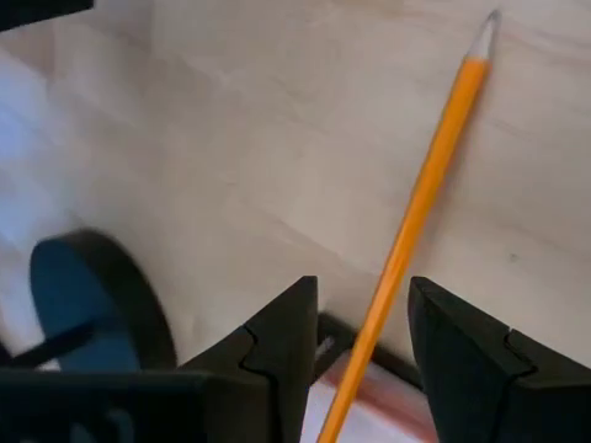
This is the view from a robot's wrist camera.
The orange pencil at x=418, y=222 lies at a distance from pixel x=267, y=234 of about 8.1 cm.
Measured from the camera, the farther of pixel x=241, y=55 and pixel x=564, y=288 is pixel x=241, y=55.
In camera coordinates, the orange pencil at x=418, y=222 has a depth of 13.6 cm.
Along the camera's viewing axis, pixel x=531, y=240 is 12.2 cm out.
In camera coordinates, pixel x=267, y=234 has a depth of 19.4 cm.
